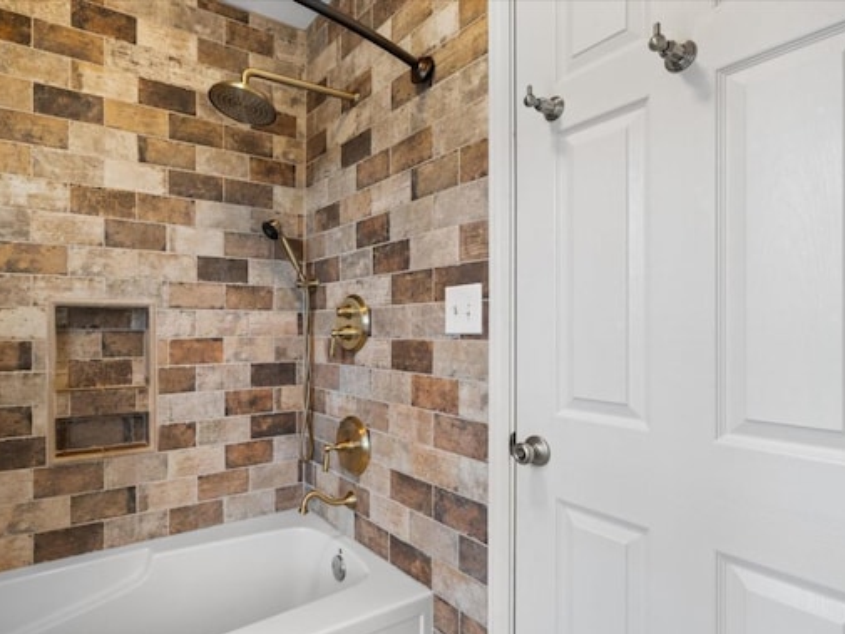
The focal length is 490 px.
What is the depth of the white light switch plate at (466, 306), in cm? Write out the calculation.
Edge pixels: (464, 284), (464, 335)
Physical span ≈ 13.6 cm
Span in pixels = 335 - 284 = 51 px
Depth = focal length · physical span / span in pixels = 490 · 13.6 / 51 = 130.7 cm
